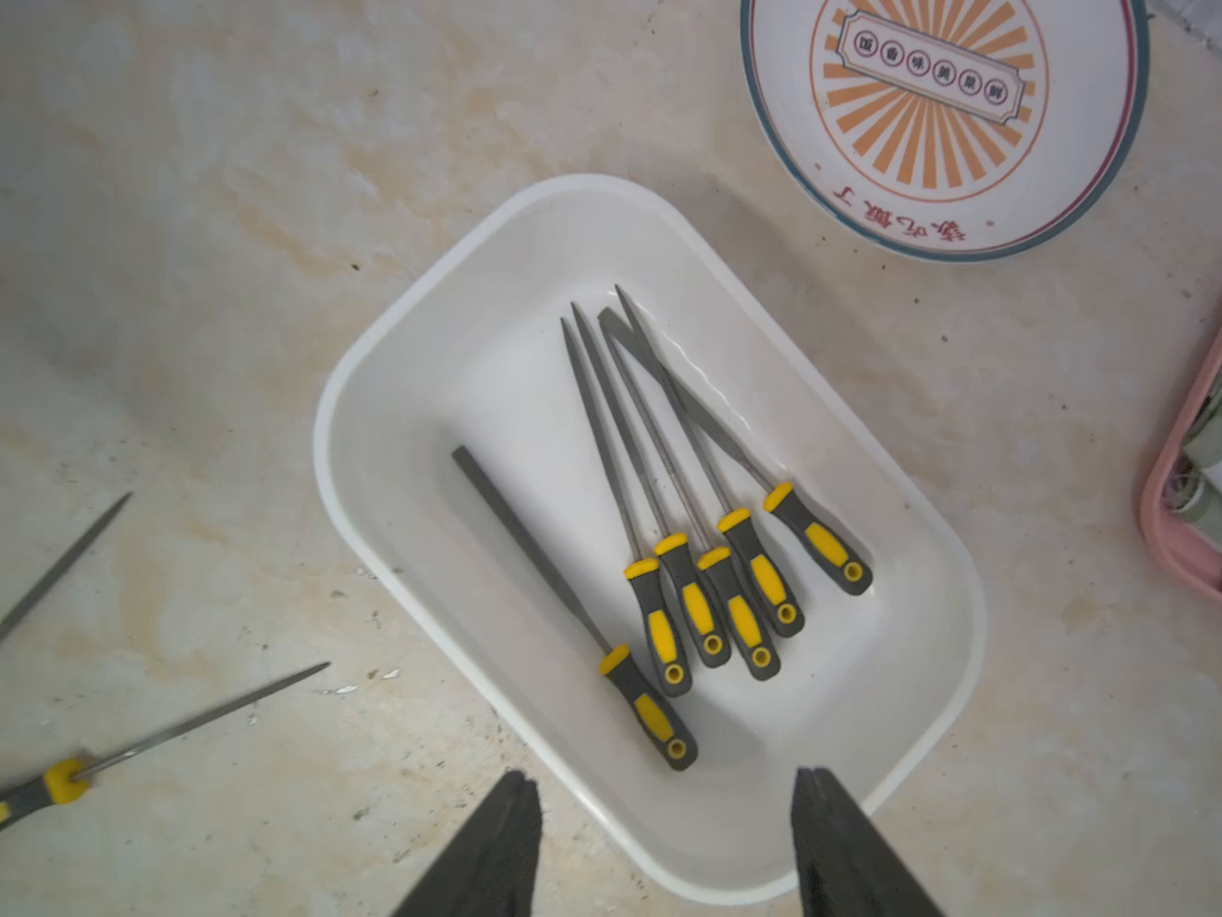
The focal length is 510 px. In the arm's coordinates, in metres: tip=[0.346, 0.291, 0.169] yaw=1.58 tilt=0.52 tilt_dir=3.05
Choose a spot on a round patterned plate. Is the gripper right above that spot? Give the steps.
Round patterned plate: at (938, 119)
Where the gripper would land: (655, 609)
Gap right in the picture ≈ 0.139 m
Gap up in the picture ≈ 0.224 m
Picture right, in the arm's axes = (cos(yaw), sin(yaw)) = (cos(1.58), sin(1.58)) = (-0.009, 1.000)
Picture up, in the arm's axes = (-sin(yaw), cos(yaw)) = (-1.000, -0.009)
Move = gap right * picture right + gap up * picture up = 0.139 * (-0.009, 1.000) + 0.224 * (-1.000, -0.009) = (-0.225, 0.137) m
Goal = tip + move = (0.346, 0.291) + (-0.225, 0.137) = (0.121, 0.428) m
Distance to move = sqrt((-0.225)^2 + 0.137^2) = 0.263 m
Lined up (within 0.02 m)? 0.263 >= 0.02, so no
